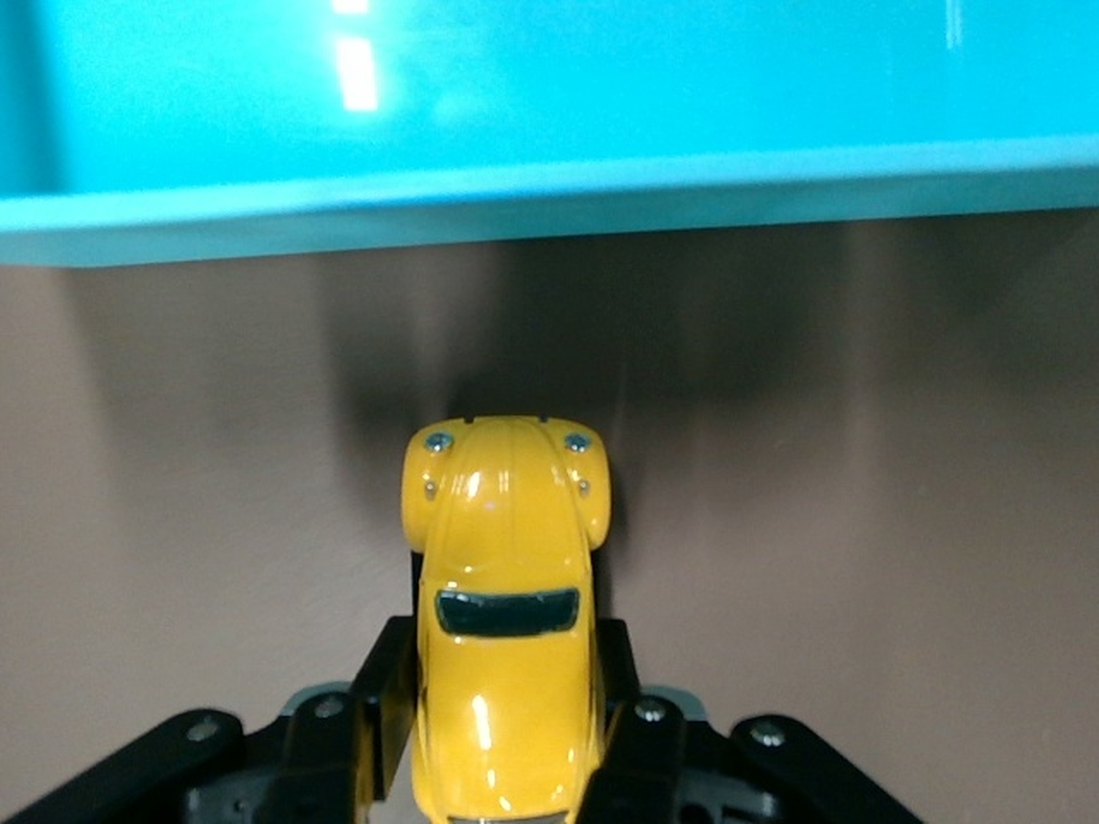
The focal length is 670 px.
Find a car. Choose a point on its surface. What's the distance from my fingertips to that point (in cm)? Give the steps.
Where the fingertips would meet: pixel (510, 656), depth ≈ 16.4 cm
Car: pixel (505, 496), depth ≈ 13.6 cm
Forward = object depth − fingertip depth = 13.6 − 16.4 = -2.8 cm
Right of the fingertips ≈ 0.1 cm
Down from the fingertips ≈ -4.3 cm
Total distance = √(forward² + right² + down²) = √((-2.8)² + 0.1² + (-4.3)²) = 5.1 cm
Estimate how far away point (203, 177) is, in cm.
16.5
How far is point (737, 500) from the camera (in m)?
0.181
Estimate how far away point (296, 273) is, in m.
0.170
